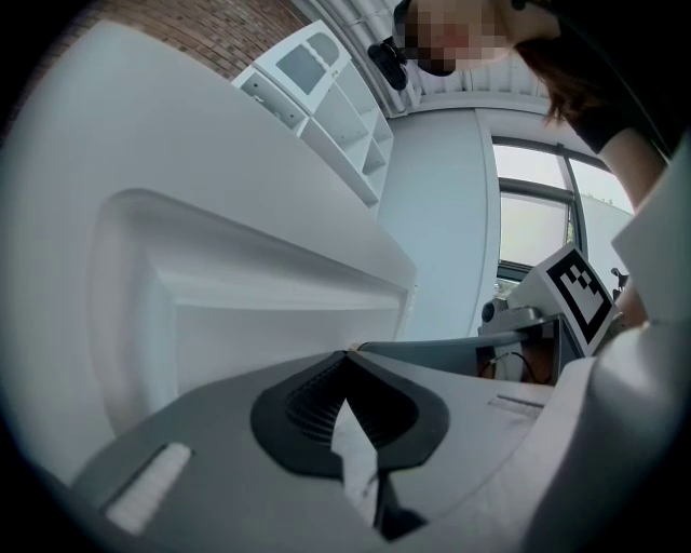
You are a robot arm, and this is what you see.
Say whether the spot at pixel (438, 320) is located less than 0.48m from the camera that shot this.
Nope
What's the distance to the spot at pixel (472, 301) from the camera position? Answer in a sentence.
The camera sees the spot at pixel (472, 301) at a depth of 0.922m.
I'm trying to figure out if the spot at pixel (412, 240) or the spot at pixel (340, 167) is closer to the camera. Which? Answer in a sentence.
Of the two, the spot at pixel (412, 240) and the spot at pixel (340, 167), the one nearest the camera is the spot at pixel (340, 167).
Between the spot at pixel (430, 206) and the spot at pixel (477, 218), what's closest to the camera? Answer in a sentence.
Checking the spot at pixel (430, 206) against the spot at pixel (477, 218), the one with less depth is the spot at pixel (477, 218).
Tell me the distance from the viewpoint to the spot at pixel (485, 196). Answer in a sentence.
The image puts the spot at pixel (485, 196) at a depth of 0.961m.
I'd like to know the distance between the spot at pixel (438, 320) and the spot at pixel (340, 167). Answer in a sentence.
Taking depth into account, the spot at pixel (438, 320) and the spot at pixel (340, 167) are 1.140m apart.
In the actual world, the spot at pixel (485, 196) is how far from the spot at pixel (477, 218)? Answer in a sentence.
The segment joining the spot at pixel (485, 196) and the spot at pixel (477, 218) has a length of 0.221m.
